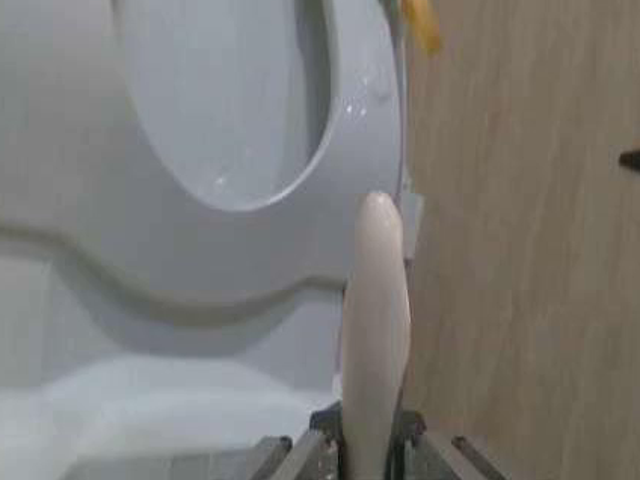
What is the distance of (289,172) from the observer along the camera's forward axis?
500 mm

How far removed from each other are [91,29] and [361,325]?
0.871 feet

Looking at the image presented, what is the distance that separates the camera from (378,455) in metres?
0.164

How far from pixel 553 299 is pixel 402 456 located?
1.880ft

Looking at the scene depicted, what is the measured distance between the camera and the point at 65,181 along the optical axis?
339 millimetres

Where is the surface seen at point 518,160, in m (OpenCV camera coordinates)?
(0.296, -0.088, 0.718)

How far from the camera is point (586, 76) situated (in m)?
0.654

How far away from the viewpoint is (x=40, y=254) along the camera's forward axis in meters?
0.349

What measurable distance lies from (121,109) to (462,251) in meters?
0.571

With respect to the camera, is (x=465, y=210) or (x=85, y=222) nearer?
(x=85, y=222)

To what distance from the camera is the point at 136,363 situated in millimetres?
408

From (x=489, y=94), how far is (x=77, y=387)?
0.647 meters

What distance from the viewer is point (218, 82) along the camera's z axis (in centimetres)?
46.7

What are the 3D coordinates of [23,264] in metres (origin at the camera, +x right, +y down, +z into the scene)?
(-0.201, 0.013, 0.343)

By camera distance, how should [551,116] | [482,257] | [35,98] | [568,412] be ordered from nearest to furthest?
[35,98] < [568,412] < [551,116] < [482,257]

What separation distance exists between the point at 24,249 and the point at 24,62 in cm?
9.3

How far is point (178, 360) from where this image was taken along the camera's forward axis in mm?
431

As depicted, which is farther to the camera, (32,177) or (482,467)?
(32,177)

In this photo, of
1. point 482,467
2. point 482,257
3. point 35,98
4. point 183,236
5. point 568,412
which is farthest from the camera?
point 482,257

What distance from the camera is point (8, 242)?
0.336m

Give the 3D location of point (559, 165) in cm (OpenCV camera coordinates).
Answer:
(33.4, -7.8, 66.9)

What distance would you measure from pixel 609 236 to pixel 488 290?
0.600 ft

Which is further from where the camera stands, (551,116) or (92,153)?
(551,116)
